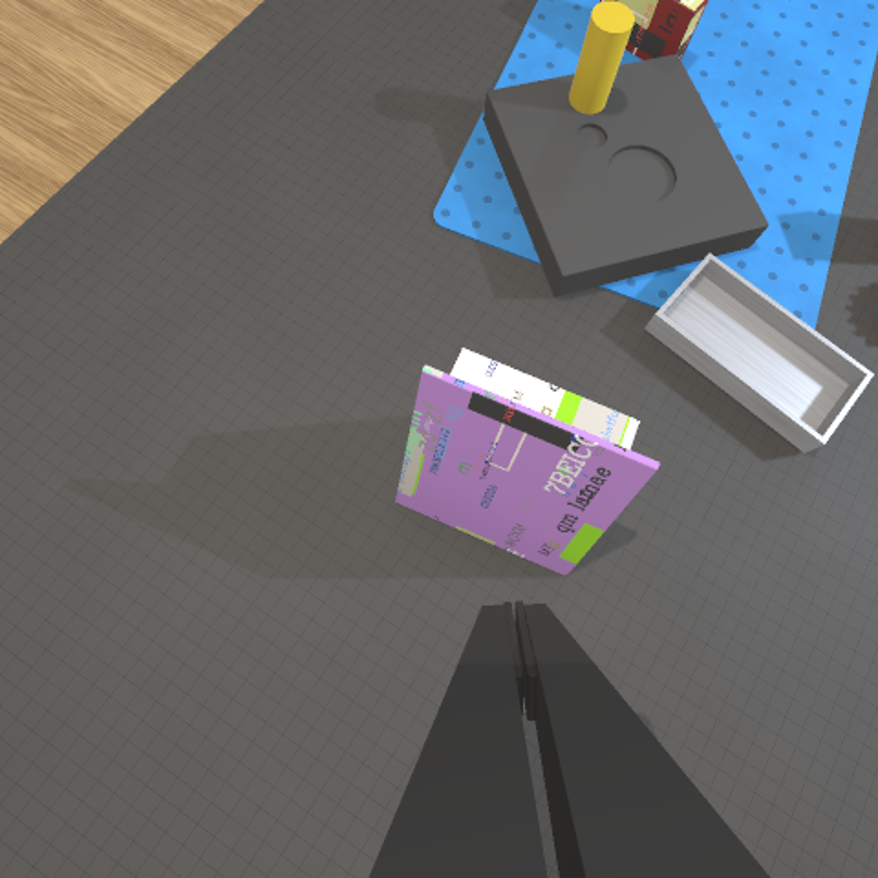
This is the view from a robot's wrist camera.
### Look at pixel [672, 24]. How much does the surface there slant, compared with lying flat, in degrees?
90

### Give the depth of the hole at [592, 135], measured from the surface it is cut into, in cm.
0.3

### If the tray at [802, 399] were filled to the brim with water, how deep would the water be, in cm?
1.6

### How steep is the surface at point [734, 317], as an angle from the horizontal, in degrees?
0

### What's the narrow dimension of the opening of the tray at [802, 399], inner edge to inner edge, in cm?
5.6

